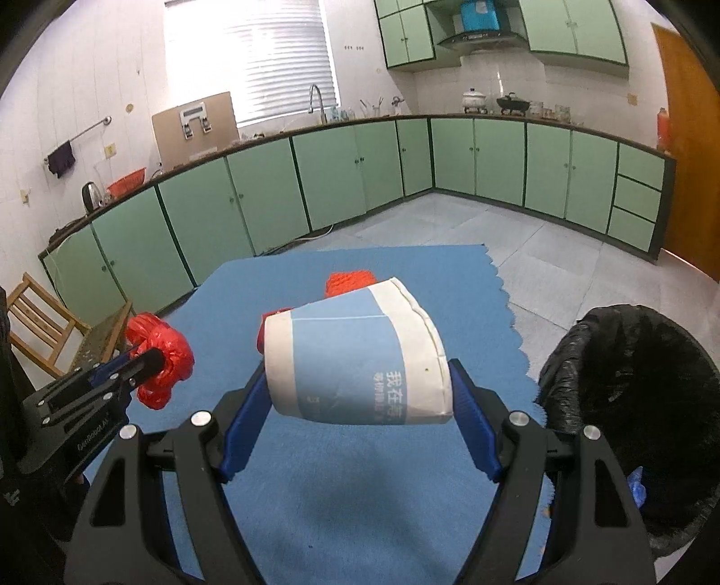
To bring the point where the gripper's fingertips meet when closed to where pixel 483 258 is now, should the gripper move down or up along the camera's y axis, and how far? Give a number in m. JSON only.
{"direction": "up", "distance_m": 0.099}

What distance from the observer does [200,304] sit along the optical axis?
46.6cm

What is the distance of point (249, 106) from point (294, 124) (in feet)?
1.320

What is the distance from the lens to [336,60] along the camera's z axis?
71.12 inches

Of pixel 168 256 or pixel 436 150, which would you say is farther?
pixel 436 150

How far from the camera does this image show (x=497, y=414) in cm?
7.5

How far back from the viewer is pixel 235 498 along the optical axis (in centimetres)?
18.2

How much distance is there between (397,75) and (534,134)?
5.393 feet

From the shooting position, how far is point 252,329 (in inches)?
15.12

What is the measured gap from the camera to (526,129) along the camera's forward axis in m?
1.456

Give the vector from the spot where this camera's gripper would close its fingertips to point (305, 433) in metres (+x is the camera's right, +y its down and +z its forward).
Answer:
(-0.056, 0.097, 0.111)

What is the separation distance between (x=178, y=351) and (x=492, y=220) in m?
2.044

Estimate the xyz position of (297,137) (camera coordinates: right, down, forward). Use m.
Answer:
(-0.403, -0.991, 1.497)

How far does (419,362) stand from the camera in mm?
107

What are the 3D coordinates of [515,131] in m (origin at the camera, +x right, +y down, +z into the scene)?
(1.126, -1.203, 1.533)

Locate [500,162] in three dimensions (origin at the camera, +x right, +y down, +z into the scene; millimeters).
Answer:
(1082, -1037, 1782)

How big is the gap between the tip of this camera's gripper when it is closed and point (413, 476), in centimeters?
13.8

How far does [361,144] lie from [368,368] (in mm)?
2021

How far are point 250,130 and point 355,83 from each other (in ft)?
3.639

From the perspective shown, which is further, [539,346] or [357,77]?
[357,77]

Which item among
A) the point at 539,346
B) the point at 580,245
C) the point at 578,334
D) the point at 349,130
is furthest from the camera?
the point at 349,130

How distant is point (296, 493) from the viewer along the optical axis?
0.189m

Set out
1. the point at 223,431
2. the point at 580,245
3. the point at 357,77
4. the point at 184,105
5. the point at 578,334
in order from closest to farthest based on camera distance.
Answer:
the point at 223,431 < the point at 578,334 < the point at 184,105 < the point at 580,245 < the point at 357,77

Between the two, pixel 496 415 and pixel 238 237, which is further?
pixel 238 237

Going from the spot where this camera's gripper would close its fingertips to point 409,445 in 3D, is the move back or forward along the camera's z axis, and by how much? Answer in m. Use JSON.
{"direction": "forward", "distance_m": 0.088}

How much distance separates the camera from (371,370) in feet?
0.345

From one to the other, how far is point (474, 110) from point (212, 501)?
265.4 centimetres
